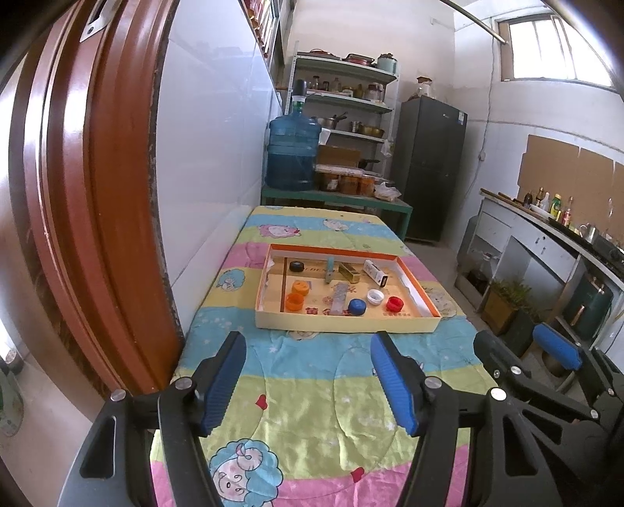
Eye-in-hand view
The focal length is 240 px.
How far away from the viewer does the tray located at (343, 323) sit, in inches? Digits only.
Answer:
13.3
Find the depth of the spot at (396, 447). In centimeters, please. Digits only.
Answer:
19.6
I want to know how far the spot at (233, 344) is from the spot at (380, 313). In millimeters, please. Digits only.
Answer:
334
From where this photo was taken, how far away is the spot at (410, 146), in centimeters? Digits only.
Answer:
184.0
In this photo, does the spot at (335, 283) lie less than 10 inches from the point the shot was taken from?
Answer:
no
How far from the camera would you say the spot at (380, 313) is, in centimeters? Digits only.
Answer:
39.6
